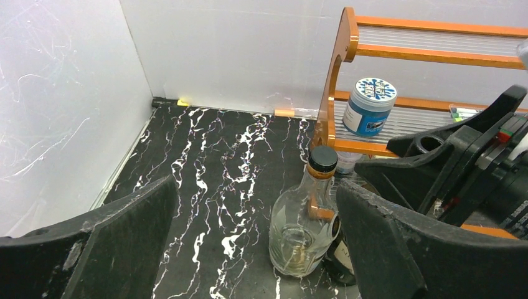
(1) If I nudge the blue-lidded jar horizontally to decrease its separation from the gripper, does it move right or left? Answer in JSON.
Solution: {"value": "left"}
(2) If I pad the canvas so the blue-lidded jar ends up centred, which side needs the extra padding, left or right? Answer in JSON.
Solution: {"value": "right"}
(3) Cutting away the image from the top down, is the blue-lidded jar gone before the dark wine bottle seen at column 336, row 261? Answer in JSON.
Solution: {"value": "yes"}
